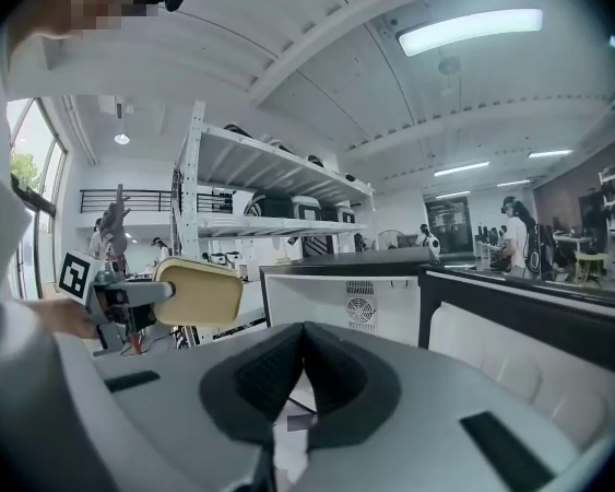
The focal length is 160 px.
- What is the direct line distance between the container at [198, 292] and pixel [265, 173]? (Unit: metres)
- 1.084 m
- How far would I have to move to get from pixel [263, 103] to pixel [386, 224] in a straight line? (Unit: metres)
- 4.670 m
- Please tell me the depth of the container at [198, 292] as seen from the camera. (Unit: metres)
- 0.245 m
